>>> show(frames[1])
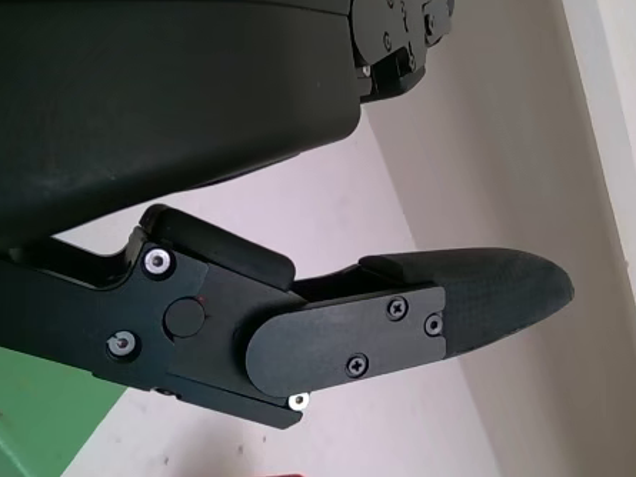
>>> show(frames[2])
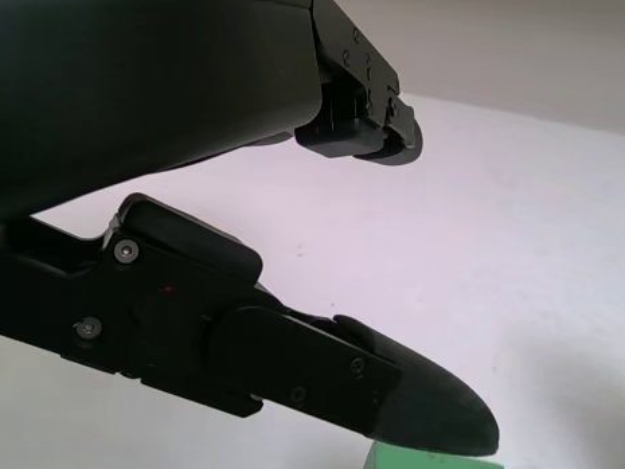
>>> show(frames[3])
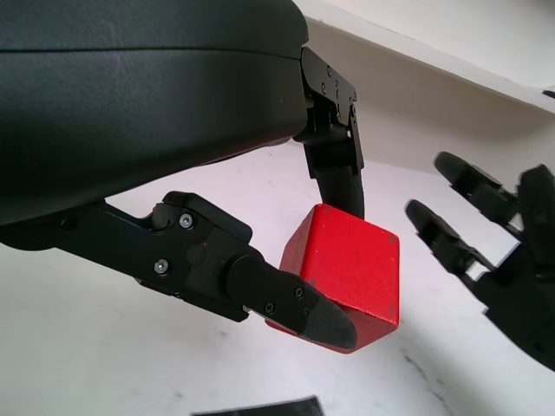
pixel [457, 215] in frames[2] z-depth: 417 mm
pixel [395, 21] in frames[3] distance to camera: 535 mm
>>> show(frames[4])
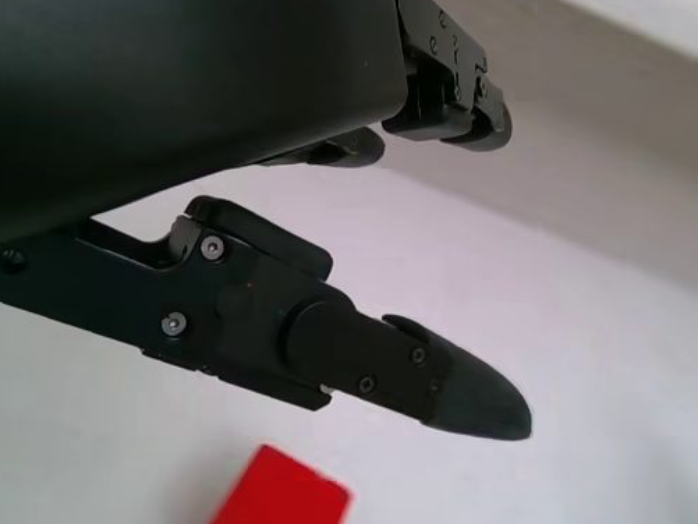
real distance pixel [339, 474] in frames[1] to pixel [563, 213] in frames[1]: 383 mm
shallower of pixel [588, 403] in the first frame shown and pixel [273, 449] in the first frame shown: pixel [273, 449] in the first frame shown
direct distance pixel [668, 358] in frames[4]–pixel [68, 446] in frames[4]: 496 mm
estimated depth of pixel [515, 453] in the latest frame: 358 mm
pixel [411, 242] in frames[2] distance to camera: 378 mm
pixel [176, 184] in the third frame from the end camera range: 386 mm
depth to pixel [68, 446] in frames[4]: 257 mm
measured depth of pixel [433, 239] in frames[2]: 386 mm
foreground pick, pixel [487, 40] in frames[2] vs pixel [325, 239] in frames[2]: pixel [325, 239] in frames[2]
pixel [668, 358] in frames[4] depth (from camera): 508 mm
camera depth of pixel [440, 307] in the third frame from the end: 330 mm
